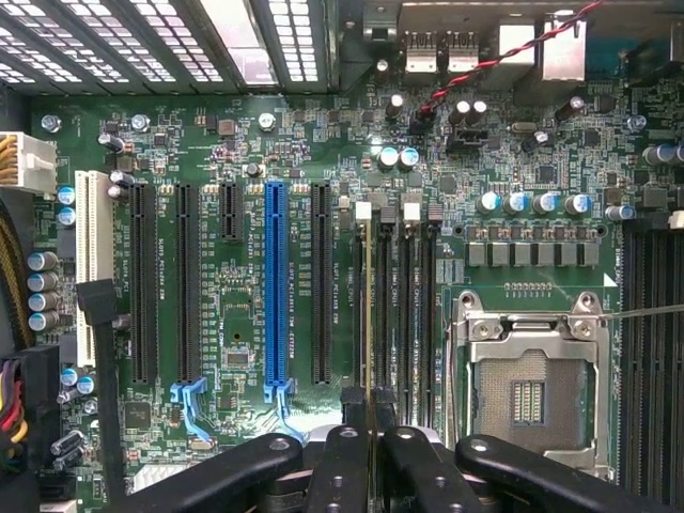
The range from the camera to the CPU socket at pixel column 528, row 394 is 194 mm.
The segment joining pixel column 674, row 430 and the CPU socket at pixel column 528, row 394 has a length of 70 mm.
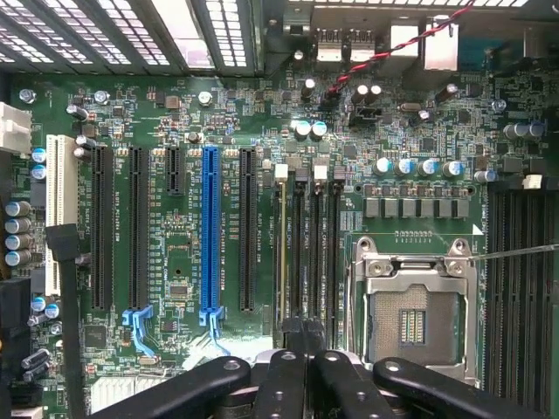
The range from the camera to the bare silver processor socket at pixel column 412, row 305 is 197 mm.
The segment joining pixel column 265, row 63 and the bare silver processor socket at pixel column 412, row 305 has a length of 163 mm.
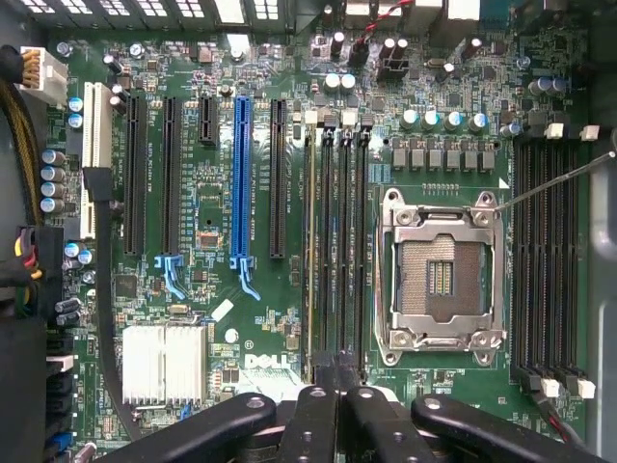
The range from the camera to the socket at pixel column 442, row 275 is 224 mm.
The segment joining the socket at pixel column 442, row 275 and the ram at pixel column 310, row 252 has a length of 79 mm.
